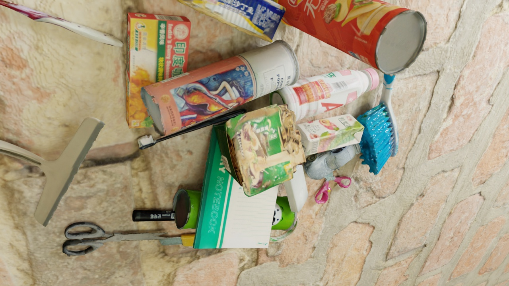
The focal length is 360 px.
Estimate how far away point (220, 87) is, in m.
0.470
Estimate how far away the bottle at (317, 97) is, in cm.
62.1
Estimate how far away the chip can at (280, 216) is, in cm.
68.7
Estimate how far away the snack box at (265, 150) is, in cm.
56.9
